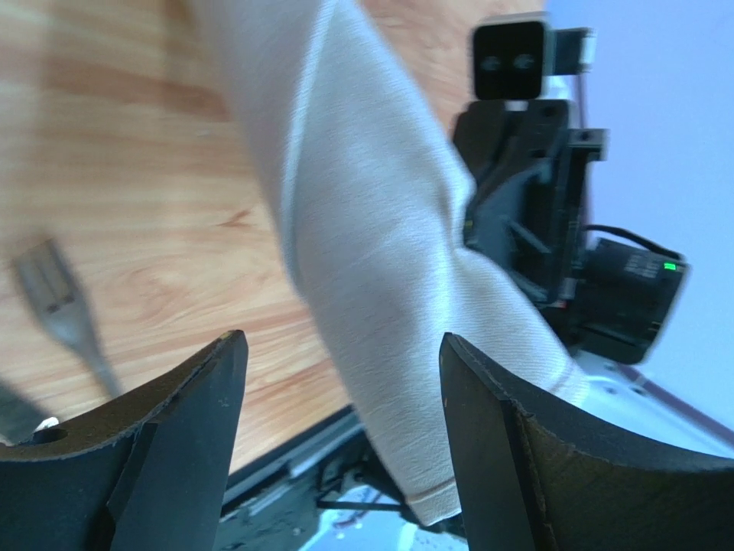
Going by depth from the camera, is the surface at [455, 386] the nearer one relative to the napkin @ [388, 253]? yes
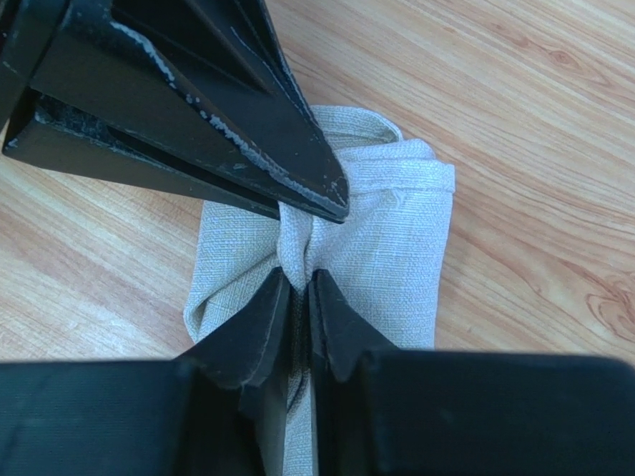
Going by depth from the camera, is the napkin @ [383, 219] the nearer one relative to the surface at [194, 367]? no
